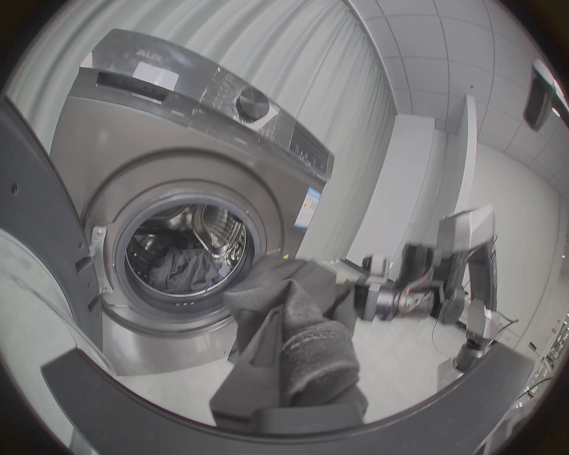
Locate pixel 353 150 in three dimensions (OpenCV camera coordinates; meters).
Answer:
(0.729, -0.805, 1.427)

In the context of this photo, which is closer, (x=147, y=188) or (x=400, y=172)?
(x=147, y=188)

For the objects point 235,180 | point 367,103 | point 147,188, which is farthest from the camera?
point 367,103

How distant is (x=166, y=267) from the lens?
1.167 ft

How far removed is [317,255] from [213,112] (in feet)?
5.684

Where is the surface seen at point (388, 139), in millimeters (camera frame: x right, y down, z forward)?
(1720, -1444, 2012)

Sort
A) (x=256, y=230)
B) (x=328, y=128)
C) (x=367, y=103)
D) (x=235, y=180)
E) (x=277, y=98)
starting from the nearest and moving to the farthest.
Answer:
1. (x=235, y=180)
2. (x=256, y=230)
3. (x=277, y=98)
4. (x=328, y=128)
5. (x=367, y=103)

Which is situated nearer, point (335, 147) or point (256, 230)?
point (256, 230)

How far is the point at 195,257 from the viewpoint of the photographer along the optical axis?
43.0cm

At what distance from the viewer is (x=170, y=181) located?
0.202 meters

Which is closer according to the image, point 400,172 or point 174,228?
point 174,228

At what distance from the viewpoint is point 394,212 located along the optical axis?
2049mm

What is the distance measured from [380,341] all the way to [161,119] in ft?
4.799

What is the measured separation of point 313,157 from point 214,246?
0.504m

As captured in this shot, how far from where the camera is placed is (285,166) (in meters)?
0.315

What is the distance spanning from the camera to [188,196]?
22.4 centimetres

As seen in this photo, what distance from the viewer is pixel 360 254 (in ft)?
7.701

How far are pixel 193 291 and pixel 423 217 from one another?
276.2 centimetres

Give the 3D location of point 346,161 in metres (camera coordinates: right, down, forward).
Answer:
(0.639, -0.667, 1.423)

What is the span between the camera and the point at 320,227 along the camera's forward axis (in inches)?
61.62

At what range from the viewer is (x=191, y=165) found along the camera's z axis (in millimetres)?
213

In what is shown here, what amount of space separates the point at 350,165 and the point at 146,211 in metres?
1.720

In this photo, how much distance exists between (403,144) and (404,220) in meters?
1.280
